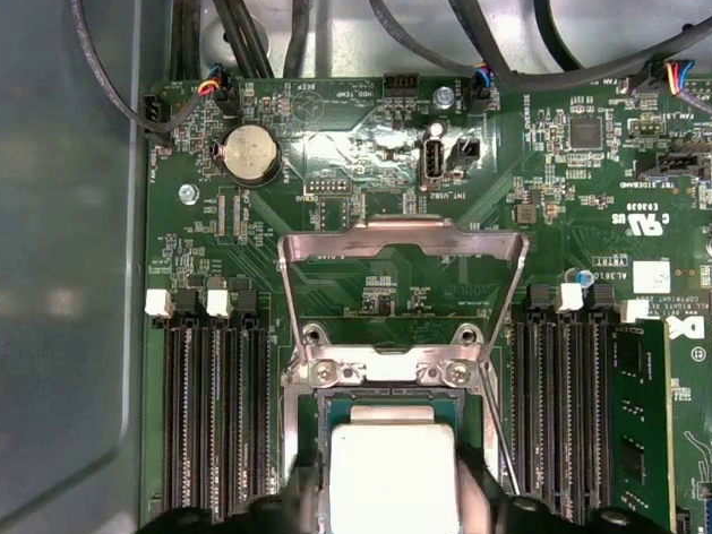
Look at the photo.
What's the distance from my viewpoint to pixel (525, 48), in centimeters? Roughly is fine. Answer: 18cm
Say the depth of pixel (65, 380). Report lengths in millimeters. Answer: 124mm
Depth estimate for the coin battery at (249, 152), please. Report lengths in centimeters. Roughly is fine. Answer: 16cm
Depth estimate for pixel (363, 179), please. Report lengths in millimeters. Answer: 165mm
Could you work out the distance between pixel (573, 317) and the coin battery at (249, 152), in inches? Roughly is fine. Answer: 5in
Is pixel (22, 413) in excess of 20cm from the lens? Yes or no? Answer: no
